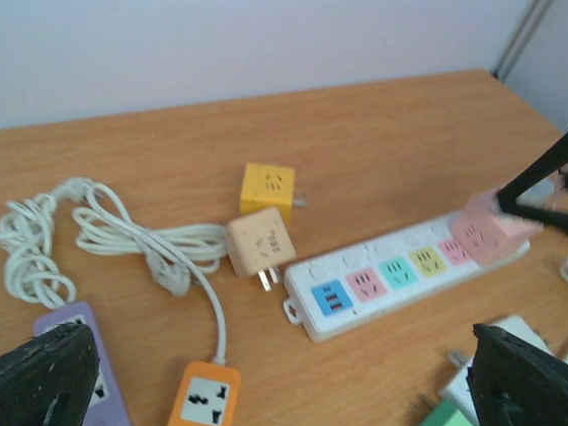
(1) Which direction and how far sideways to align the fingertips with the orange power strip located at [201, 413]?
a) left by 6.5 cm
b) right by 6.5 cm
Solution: a)
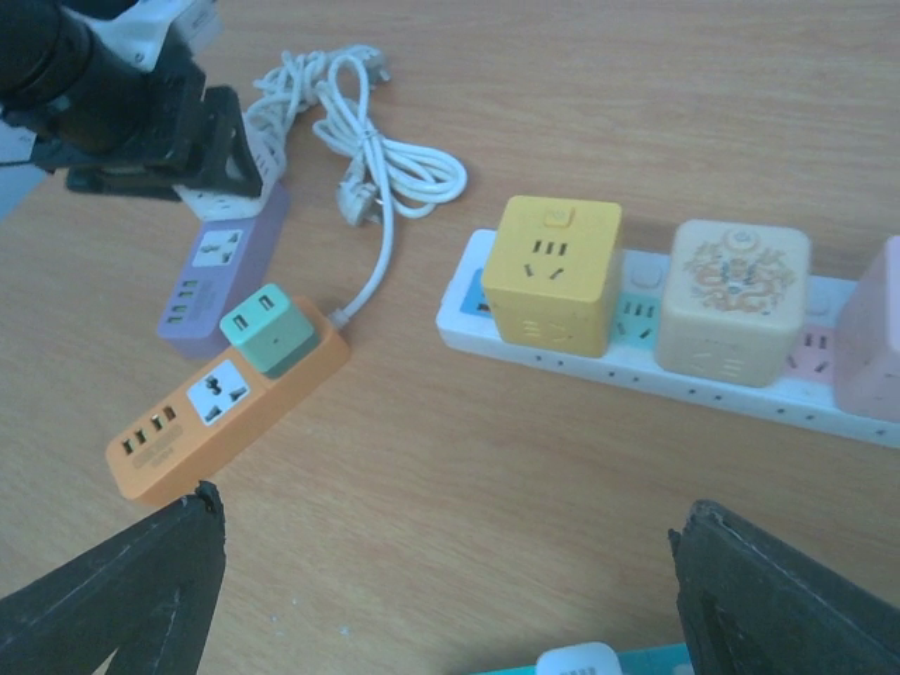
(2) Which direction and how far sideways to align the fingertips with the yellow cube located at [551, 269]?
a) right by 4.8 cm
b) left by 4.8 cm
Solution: a)
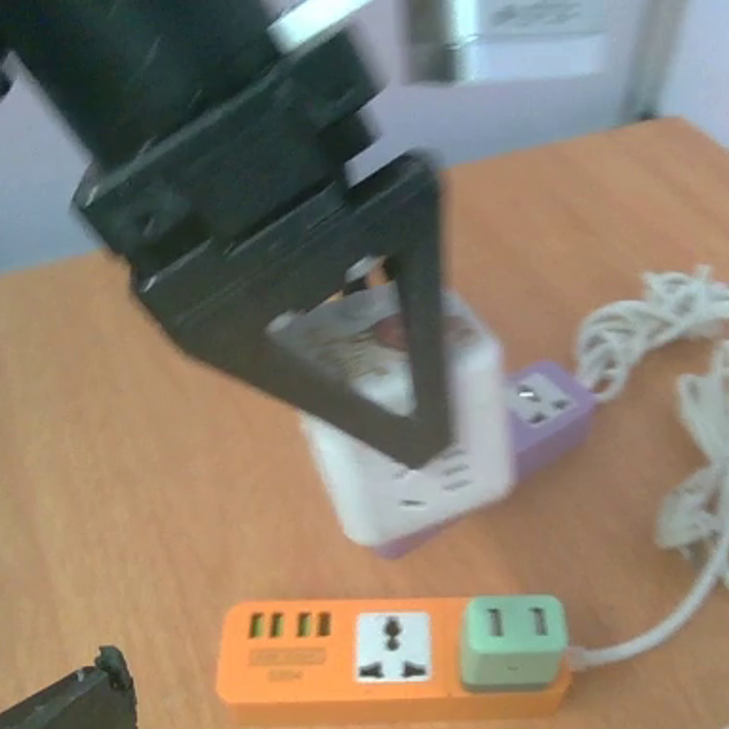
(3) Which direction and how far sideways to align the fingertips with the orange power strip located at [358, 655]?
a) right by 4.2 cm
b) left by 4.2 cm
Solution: b)
